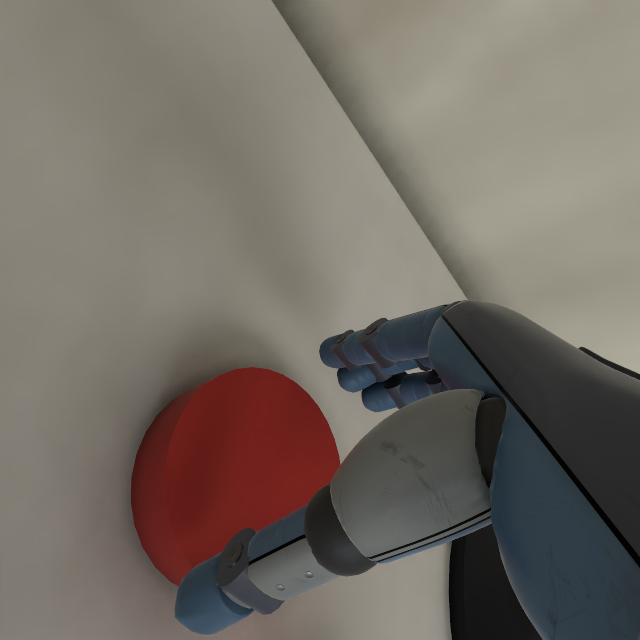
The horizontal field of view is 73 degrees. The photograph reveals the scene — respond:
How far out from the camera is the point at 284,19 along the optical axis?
403mm

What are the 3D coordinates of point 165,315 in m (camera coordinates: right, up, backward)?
(-0.068, 0.002, -0.187)

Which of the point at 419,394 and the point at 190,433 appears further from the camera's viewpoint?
the point at 419,394

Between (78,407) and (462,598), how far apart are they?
0.237m

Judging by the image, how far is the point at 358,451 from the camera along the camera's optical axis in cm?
8.7

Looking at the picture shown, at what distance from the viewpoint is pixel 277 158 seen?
0.289 metres

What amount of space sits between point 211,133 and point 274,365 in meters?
0.142

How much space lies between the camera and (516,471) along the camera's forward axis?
0.064 m

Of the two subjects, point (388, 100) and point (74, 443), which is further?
point (388, 100)

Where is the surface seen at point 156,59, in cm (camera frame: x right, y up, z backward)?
(-9.2, 14.6, -24.0)

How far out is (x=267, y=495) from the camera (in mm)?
160

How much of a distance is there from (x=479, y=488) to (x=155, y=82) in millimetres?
253

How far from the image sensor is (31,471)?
135 mm

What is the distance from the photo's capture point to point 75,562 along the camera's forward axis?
0.134m

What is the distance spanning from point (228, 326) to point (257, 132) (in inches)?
5.80

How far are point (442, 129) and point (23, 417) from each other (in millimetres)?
396

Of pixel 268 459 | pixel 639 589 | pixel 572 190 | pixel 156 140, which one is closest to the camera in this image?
pixel 639 589

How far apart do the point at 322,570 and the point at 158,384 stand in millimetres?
110

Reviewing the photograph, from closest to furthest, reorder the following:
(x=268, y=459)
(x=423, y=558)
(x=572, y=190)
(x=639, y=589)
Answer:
(x=639, y=589) → (x=268, y=459) → (x=423, y=558) → (x=572, y=190)

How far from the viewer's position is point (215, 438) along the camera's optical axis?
0.154 meters

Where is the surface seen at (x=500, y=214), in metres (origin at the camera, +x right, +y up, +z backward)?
(0.177, 0.104, -0.420)

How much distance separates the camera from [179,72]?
24.9 cm

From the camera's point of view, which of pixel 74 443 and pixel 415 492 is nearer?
pixel 415 492
